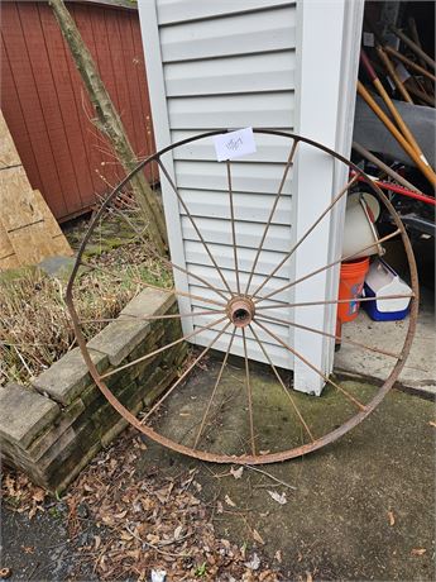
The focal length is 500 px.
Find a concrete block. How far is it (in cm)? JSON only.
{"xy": [68, 376], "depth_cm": 182.4}
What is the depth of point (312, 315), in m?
1.98
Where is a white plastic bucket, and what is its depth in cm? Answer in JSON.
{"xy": [360, 225], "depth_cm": 224.7}
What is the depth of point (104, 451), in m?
1.99
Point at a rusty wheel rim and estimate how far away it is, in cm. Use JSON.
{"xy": [250, 319], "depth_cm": 171.8}
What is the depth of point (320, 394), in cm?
211.9
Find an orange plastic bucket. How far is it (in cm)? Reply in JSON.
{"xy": [351, 287], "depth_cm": 229.4}
